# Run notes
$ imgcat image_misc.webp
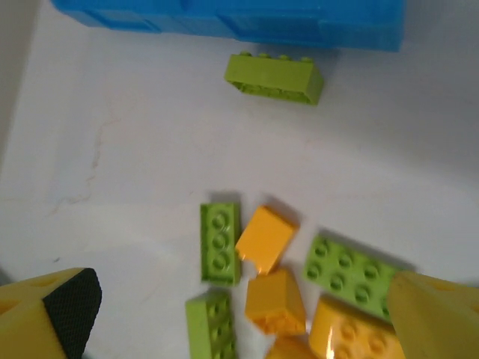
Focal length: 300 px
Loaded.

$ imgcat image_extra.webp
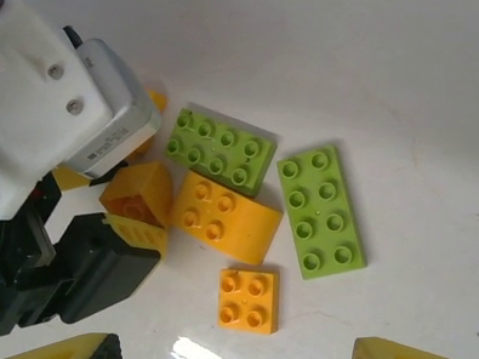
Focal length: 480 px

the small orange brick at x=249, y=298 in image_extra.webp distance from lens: 10.0 in.
